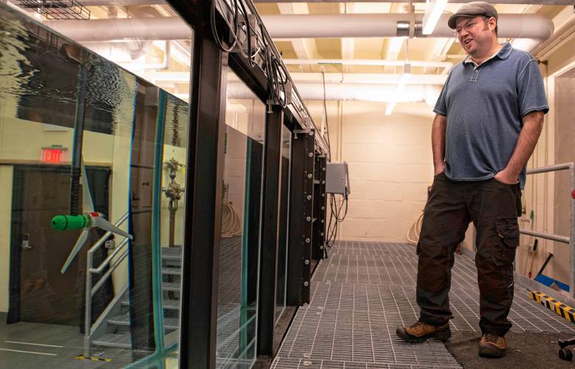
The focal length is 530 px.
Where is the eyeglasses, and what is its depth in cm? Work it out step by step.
Pixel: (468, 26)
Edges: (453, 33), (487, 17)
Apparent size = √((487 − 453)² + (33 − 17)²) = 38 px
Real size ≈ 17.8 cm
Depth = focal length × real size / apparent size = 530 × 17.8 / 38 = 248.3 cm
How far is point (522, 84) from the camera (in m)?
2.473
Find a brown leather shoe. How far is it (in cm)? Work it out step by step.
Pixel: (423, 332)
Edges: (395, 333), (450, 331)
Apparent size = √((450 − 395)² + (333 − 331)²) = 55 px
Real size ≈ 27.8 cm
Depth = focal length × real size / apparent size = 530 × 27.8 / 55 = 267.9 cm
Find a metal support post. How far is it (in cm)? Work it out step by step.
Pixel: (268, 234)
Edges: (264, 353), (275, 105)
Apparent size = √((275 − 264)² + (353 − 105)²) = 248 px
Real size ≈ 118.7 cm
Depth = focal length × real size / apparent size = 530 × 118.7 / 248 = 253.7 cm
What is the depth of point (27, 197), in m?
1.290
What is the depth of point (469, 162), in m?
2.570
